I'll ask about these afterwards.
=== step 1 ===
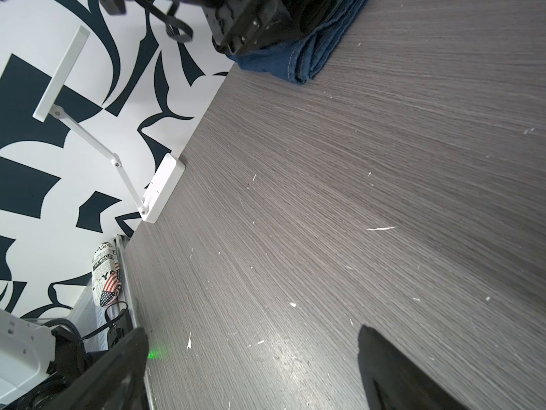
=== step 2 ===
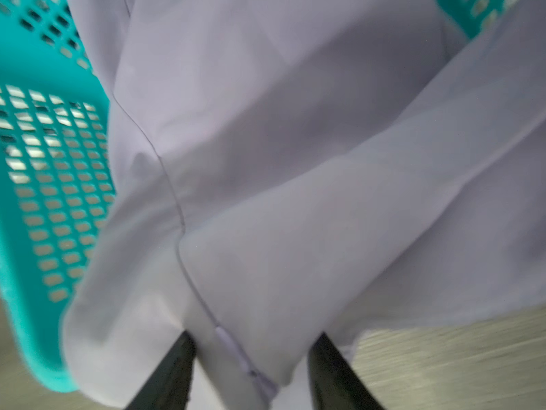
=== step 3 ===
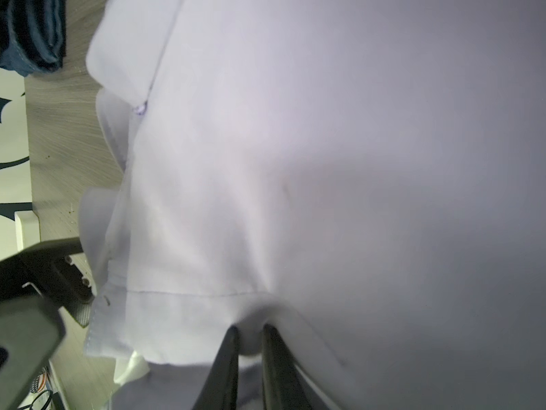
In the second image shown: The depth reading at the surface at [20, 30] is 6 in.
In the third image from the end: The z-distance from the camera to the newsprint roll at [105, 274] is 19 in.
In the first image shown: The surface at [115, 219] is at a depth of 22 in.
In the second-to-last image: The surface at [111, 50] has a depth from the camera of 7 in.
